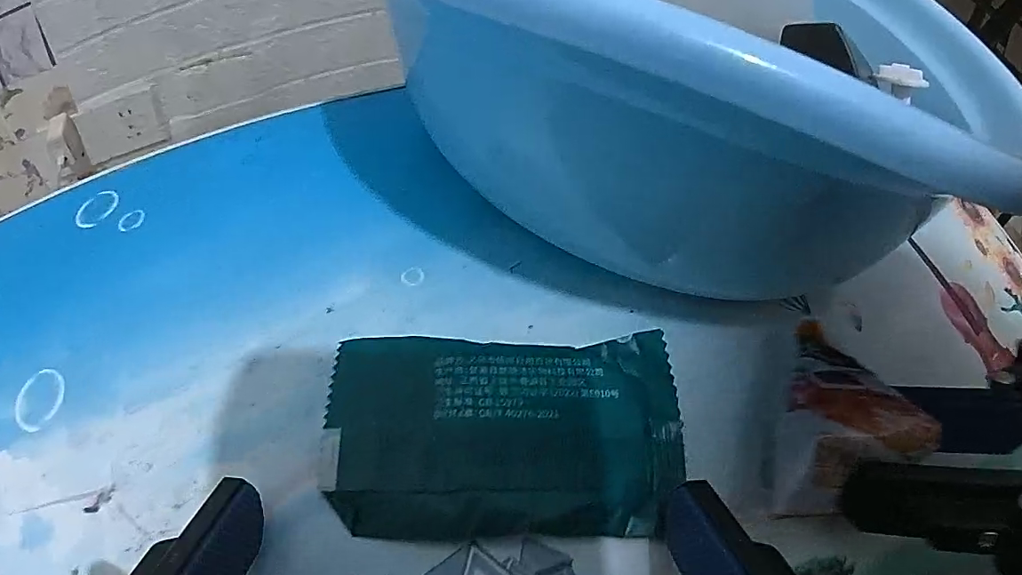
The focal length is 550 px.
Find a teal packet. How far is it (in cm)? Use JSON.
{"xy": [446, 438], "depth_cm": 12.1}
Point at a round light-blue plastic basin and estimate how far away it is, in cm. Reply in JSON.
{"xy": [678, 149], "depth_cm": 9.1}
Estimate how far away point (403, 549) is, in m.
0.114
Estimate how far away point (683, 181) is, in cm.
9.9
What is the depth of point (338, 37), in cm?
58.7
